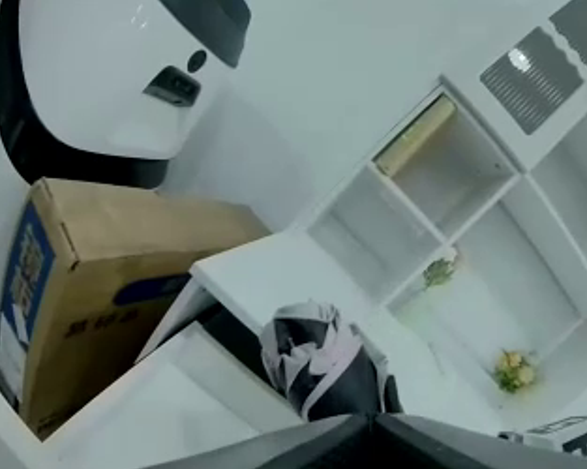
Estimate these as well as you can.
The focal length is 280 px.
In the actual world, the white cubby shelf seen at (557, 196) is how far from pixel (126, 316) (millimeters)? Close to 1319 mm.
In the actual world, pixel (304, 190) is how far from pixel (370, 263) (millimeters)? Close to 340 mm.
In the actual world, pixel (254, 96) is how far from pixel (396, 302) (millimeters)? Close to 877 mm.
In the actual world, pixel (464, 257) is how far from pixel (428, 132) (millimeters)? Close to 486 mm.
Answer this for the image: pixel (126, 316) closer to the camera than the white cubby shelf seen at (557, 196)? Yep.
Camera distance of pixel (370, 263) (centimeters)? The camera is 93.9 cm from pixel (370, 263).
